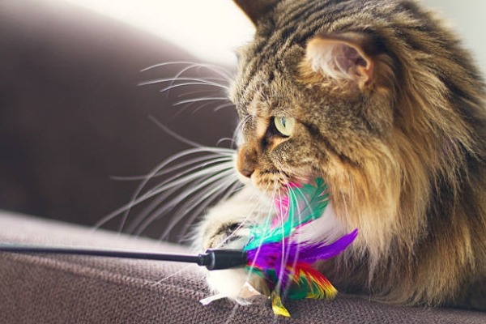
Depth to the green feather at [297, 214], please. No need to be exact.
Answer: roughly 51 centimetres
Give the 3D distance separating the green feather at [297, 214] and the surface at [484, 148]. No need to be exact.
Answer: roughly 14 centimetres
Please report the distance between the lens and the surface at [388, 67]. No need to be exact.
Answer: roughly 46 centimetres
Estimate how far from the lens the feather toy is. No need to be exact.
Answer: roughly 49 centimetres
